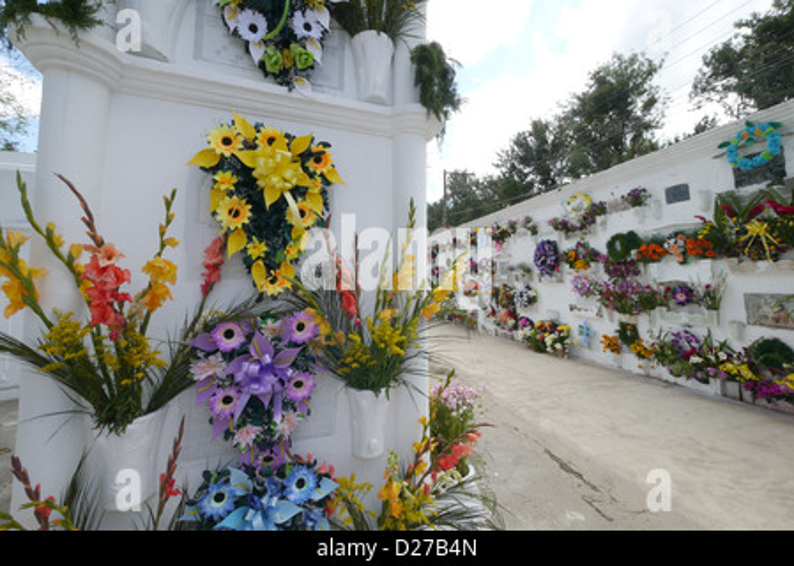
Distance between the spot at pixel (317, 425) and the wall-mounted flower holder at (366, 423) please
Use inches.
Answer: 6.8
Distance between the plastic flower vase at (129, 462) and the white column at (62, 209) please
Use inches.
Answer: 25.3
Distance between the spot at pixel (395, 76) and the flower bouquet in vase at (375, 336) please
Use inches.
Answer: 36.7
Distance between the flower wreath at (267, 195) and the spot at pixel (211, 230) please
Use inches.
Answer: 8.4
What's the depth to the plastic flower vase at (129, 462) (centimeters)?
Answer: 96.9
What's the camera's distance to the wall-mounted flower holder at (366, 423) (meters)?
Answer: 1.220
